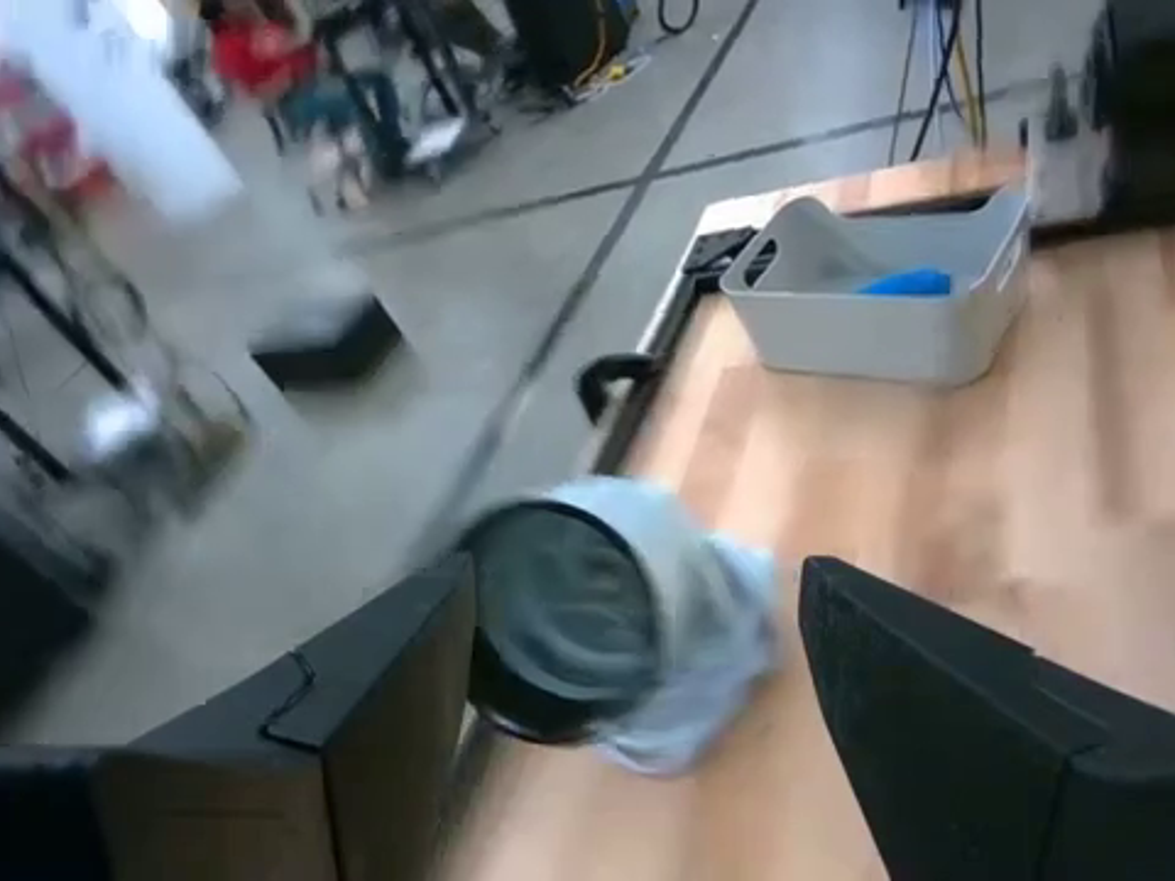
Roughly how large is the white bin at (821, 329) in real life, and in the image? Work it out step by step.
True size: about 19.5 cm
Edges: (731, 300), (1019, 283)
Apparent size = sqrt((1019 - 731)^2 + (300 - 283)^2) = 289 px
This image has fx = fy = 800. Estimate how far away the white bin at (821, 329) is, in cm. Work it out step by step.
Distance from the camera = focal length * true size / apparent size = 800 * 19.5 / 289 = 54.0 cm
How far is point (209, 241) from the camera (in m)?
4.891
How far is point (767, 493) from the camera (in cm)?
55.3
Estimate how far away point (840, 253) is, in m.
0.669
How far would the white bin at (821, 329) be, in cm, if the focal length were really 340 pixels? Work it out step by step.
Distance from the camera = focal length * true size / apparent size = 340 * 19.5 / 289 = 22.9 cm
